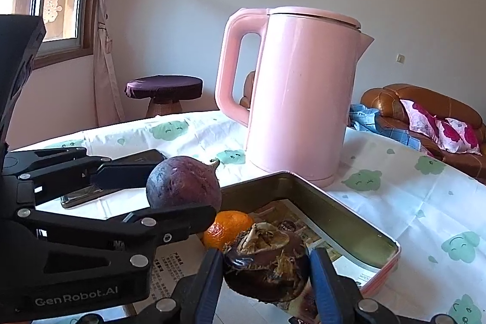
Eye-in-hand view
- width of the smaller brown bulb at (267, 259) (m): 0.04
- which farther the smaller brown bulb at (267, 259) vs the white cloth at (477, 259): white cloth
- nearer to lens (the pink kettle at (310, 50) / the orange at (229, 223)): orange
